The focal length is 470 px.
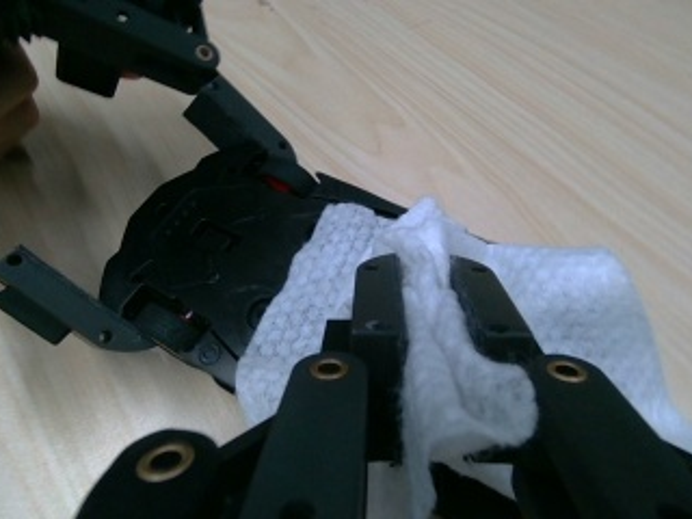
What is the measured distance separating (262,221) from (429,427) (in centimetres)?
9.0

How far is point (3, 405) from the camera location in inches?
5.58

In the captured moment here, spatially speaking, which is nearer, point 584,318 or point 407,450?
point 407,450

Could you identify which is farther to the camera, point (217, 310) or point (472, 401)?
point (217, 310)

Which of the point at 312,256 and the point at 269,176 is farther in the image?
the point at 269,176

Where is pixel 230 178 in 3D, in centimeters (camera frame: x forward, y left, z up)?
(15.0, 3.6, 2.6)

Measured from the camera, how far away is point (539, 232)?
0.180 m

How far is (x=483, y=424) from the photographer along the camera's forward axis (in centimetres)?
6.5

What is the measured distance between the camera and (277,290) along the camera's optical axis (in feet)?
0.367

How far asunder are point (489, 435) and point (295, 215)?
94 millimetres

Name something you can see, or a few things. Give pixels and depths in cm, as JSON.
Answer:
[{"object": "car", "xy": [195, 260], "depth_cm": 13.6}]

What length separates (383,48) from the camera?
26.0 cm

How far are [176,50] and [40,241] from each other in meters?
0.090

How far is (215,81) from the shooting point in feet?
0.495

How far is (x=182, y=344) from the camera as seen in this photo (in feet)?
0.410

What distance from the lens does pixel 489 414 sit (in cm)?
6.5

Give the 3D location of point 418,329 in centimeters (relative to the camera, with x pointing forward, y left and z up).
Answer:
(8.1, -1.3, -1.2)

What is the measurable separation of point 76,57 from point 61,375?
9.7cm
